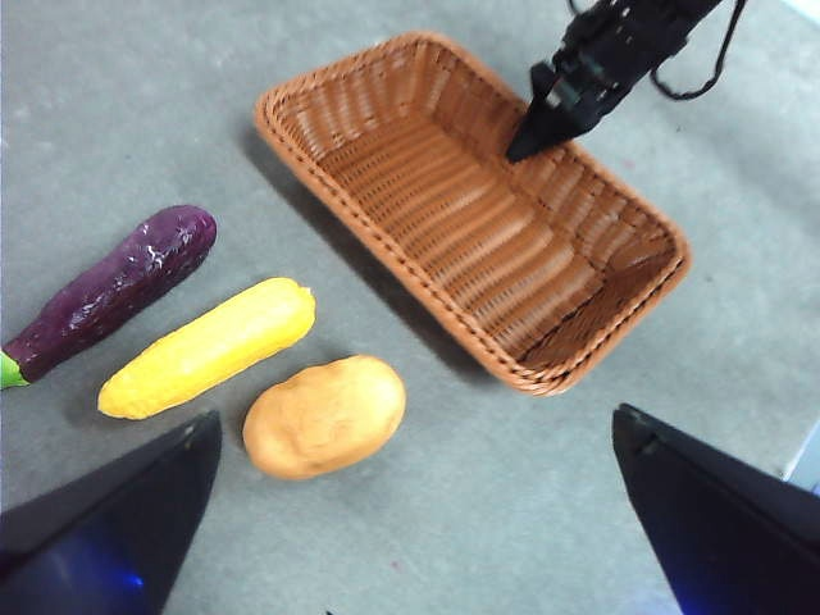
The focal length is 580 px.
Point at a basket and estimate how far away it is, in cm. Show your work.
Pixel: (449, 218)
Opposite edges: (335, 63), (622, 337)
Span in the image = √((622 − 335)² + (337 − 63)²) = 397 px
Actual span ≈ 29.8 cm
Depth = focal length × actual span / span in the image = 580 × 29.8 / 397 = 43.5 cm
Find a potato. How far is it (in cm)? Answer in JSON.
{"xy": [323, 415], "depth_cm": 31.3}
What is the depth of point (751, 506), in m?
0.086
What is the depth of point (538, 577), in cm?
34.5
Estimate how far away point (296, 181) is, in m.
0.466
